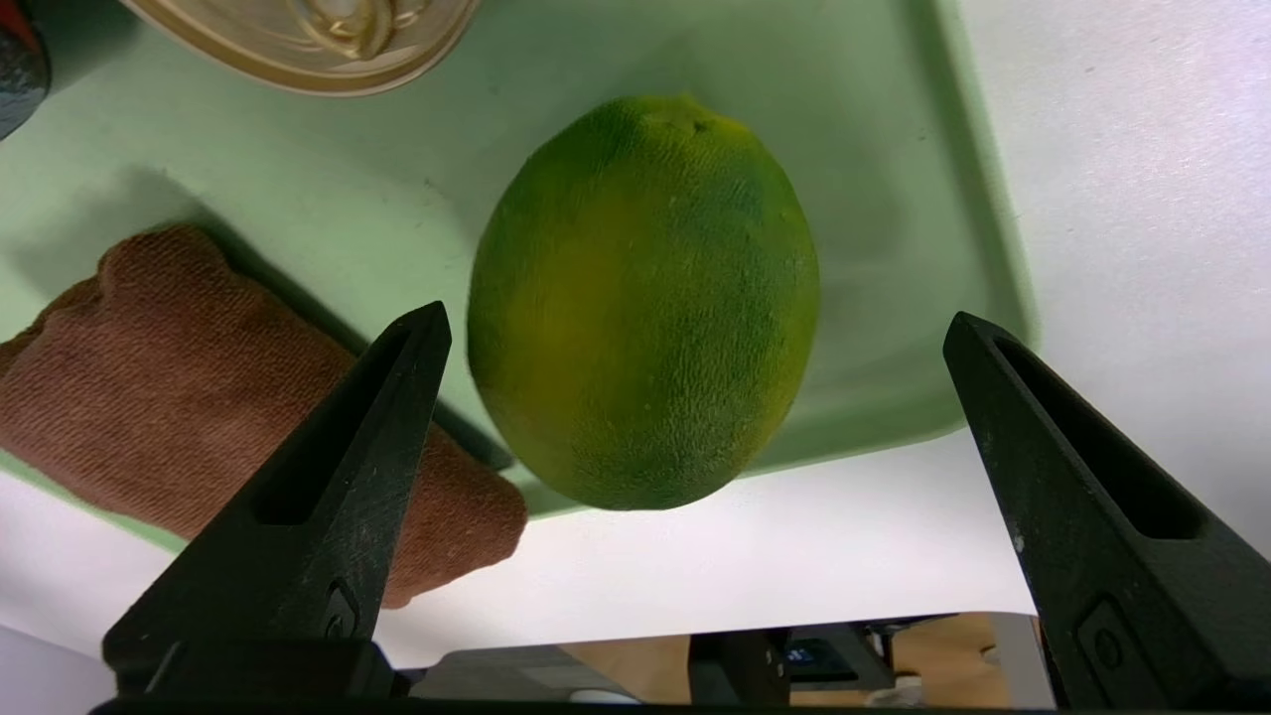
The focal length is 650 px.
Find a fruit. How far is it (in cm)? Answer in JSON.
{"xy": [646, 296], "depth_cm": 8.9}
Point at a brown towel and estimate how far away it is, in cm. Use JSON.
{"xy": [170, 370], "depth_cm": 14.9}
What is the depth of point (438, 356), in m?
0.110
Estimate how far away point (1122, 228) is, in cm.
13.2
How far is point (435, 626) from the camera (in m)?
0.377
